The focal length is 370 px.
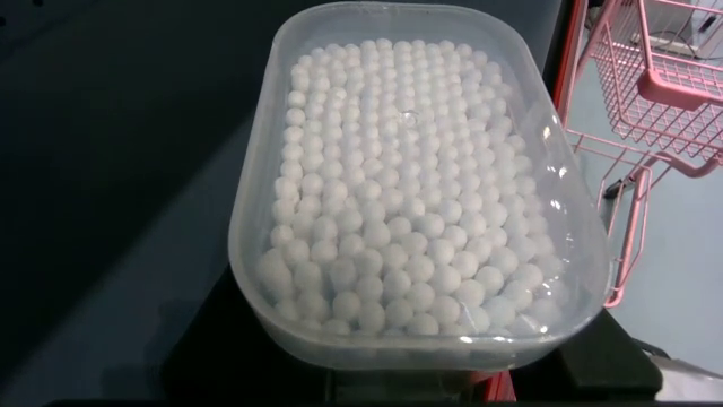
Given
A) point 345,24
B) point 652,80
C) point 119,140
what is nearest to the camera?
point 345,24

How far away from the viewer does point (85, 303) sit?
5.66 inches

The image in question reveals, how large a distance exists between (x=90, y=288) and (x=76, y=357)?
0.085 ft

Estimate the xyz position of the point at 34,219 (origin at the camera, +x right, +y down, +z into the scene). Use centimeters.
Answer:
(-14.1, 0.4, 16.1)

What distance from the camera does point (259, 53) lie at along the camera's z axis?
237 mm

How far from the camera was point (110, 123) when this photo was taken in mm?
192

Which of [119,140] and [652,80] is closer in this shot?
[119,140]

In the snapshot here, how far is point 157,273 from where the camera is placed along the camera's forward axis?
15.1 centimetres

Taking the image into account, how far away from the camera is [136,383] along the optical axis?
132 mm

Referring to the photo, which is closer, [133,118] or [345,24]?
[345,24]

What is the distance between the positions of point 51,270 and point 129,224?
3.2cm

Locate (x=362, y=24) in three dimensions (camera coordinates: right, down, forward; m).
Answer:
(0.001, -0.063, 0.125)

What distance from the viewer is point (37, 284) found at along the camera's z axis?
147 millimetres

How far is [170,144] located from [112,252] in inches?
2.43

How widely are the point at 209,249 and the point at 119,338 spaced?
1.78 inches

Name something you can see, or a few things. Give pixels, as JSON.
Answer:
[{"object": "pink cart", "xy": [667, 103]}]

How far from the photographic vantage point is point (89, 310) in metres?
0.143

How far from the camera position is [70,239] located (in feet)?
0.519
